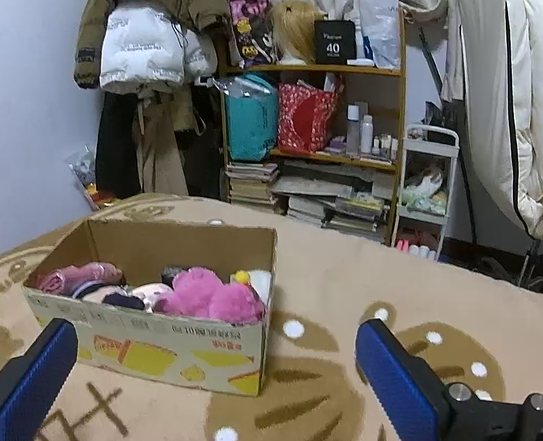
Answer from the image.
[INFO] the surface at <337, 137> distance from viewpoint: 130.4 centimetres
[INFO] further back: the surface at <192, 247> or the surface at <290, 407>: the surface at <192, 247>
[INFO] true distance the surface at <290, 407> to the surface at <442, 4>: 129.7 centimetres
[INFO] the surface at <5, 205> to the surface at <192, 247> dist: 115.9 centimetres
